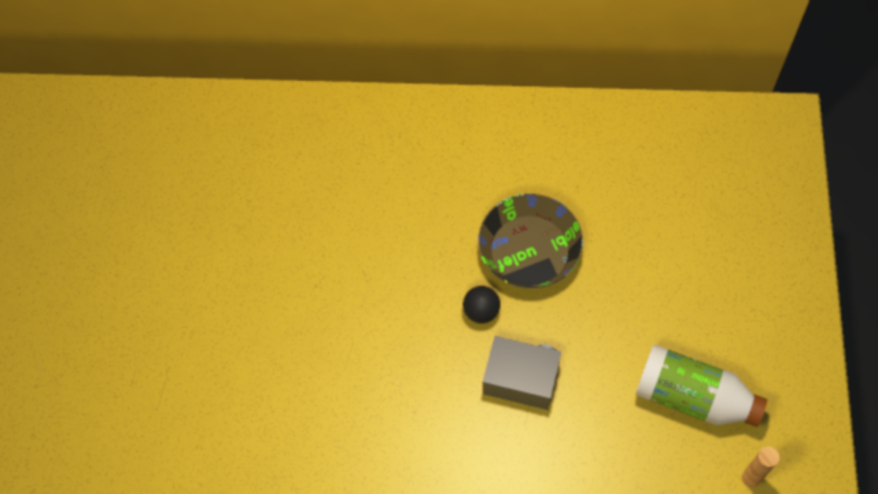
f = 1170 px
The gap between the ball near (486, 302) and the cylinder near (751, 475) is 287 mm.
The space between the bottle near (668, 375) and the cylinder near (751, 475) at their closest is 35 mm.
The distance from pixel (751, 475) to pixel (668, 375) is 121 mm.
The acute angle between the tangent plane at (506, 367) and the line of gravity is 90 deg.
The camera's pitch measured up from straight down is 25 deg.
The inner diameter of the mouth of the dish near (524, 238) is 108 mm.
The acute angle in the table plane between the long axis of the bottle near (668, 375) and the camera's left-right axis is 23 deg.
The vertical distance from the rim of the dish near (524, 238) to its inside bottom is 26 mm.
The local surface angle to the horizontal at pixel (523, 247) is 0 deg.
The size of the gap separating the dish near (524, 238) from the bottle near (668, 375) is 113 mm.
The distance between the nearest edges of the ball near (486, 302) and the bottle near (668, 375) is 158 mm.
